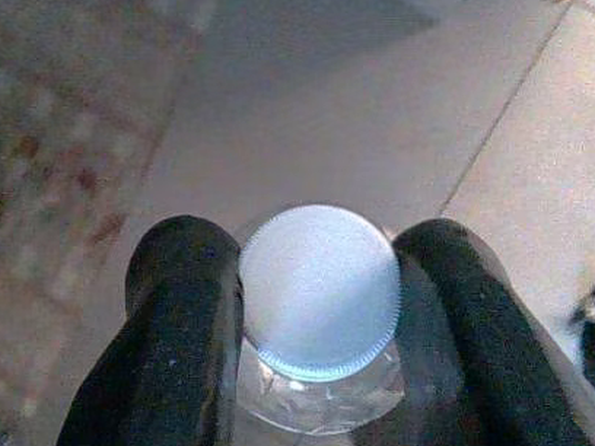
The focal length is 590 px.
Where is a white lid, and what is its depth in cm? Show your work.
Position in the image: (320, 267)
Opposite edges: (313, 206), (329, 378)
Span in the image = sqrt((329 - 313)^2 + (378 - 206)^2) = 173 px
True span ≈ 2.9 cm
Depth = focal length * true span / span in the image = 590 * 2.9 / 173 = 9.9 cm
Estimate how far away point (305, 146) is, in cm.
64.0
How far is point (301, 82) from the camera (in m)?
0.630
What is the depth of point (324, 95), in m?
0.629
